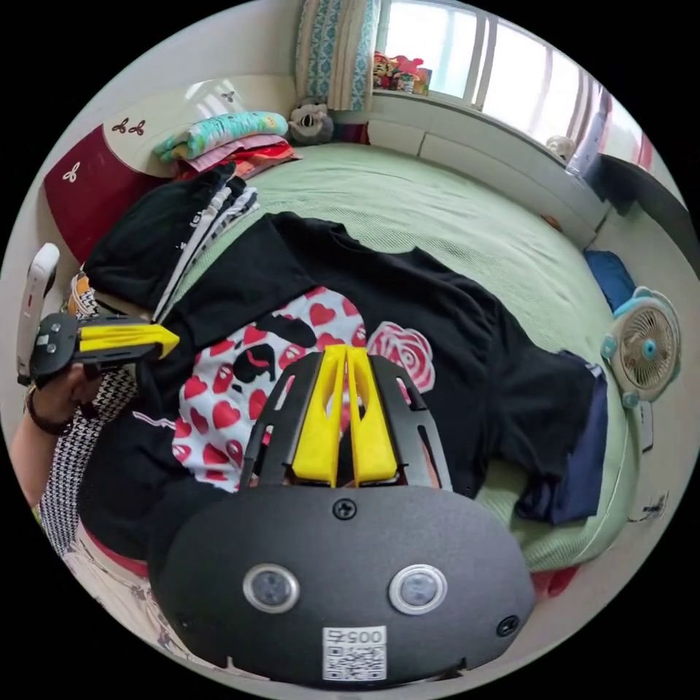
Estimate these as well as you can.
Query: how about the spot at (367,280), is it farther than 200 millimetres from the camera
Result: yes
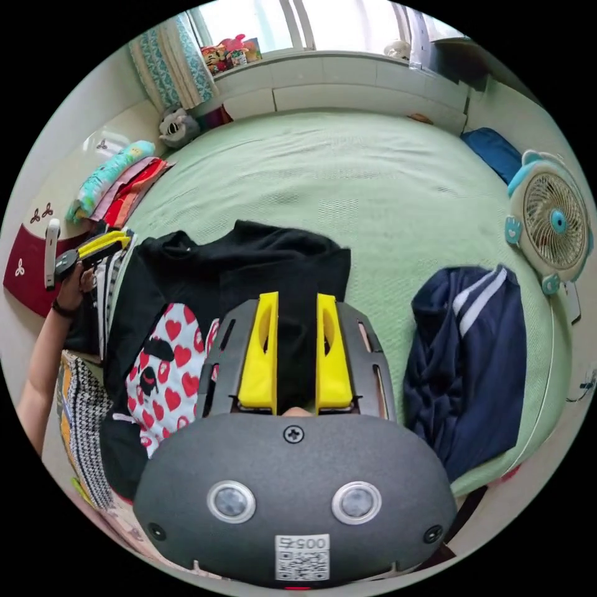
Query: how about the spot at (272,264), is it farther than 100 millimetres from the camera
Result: yes
